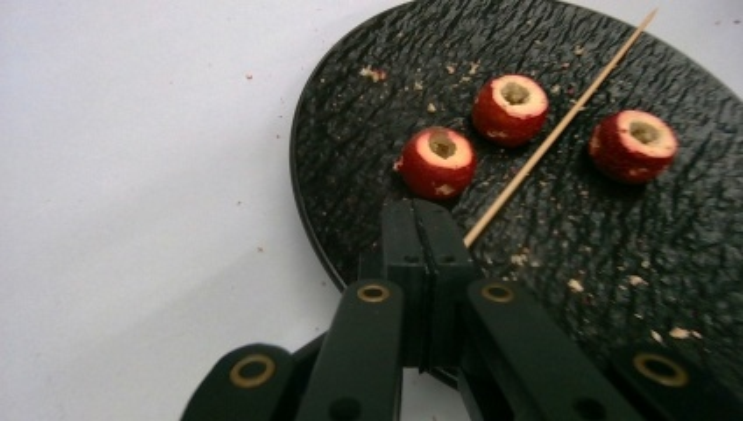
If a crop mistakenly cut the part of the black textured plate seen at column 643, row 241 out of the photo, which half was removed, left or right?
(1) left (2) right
(2)
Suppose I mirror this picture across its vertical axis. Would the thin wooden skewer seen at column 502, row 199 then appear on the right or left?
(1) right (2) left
(2)
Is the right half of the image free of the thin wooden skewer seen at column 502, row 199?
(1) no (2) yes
(1)
